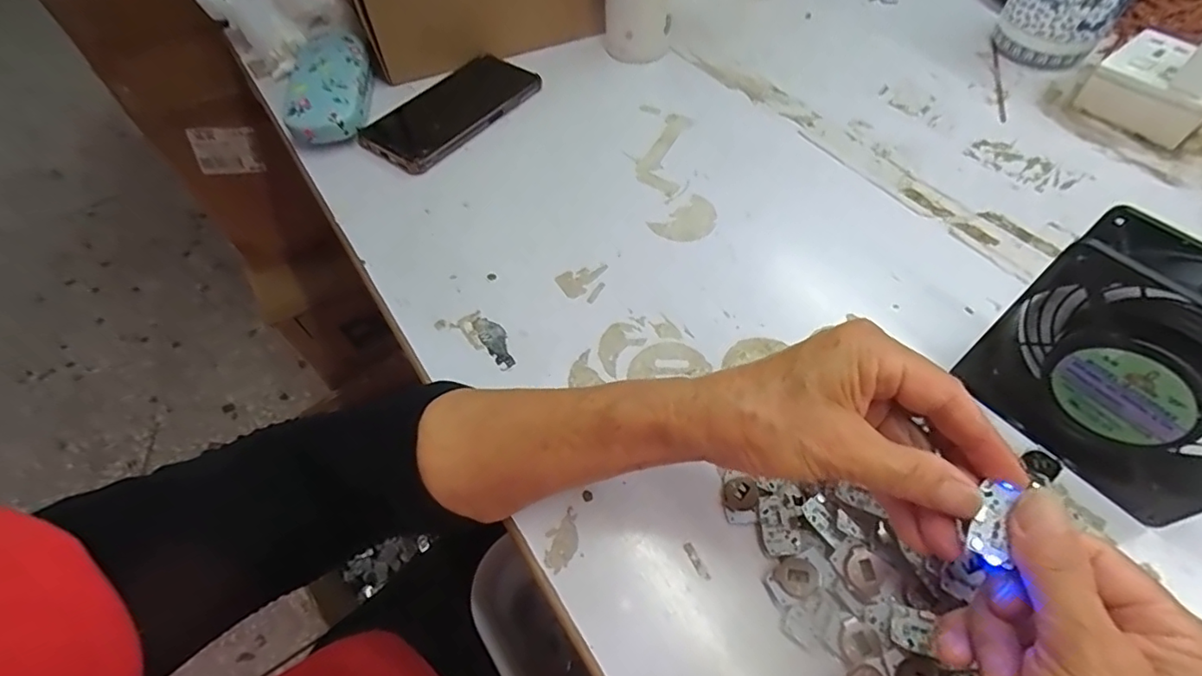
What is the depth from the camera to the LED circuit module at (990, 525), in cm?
20.8
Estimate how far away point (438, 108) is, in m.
0.497
